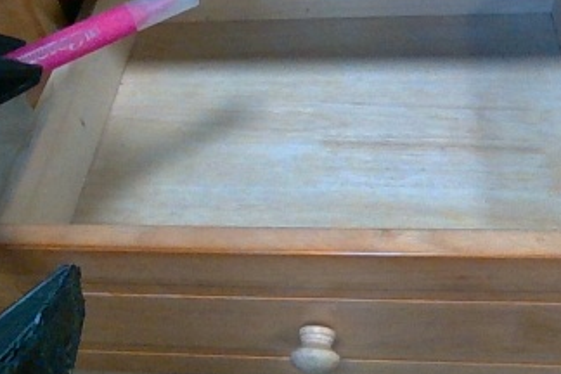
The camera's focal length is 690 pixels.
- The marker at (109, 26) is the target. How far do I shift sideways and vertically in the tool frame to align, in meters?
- Shift 0.096 m left and 0.051 m down.
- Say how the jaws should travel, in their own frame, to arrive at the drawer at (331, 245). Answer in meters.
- You'd move 0.006 m right, 0.117 m down and 0.149 m forward.
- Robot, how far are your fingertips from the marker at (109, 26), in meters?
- 0.253 m from the fingertips.
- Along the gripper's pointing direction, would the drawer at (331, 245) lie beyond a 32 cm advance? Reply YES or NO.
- NO
